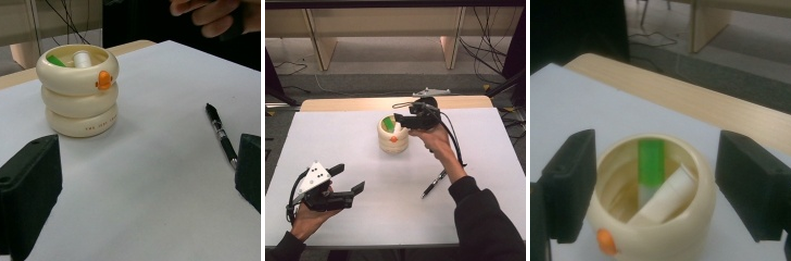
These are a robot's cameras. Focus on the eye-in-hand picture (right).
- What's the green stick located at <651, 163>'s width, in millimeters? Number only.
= 22
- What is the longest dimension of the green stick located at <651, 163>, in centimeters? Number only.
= 4.9
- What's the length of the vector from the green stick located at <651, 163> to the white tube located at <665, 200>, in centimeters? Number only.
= 3.4
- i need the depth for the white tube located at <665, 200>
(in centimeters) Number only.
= 18.4
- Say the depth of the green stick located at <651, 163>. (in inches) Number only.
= 8.0
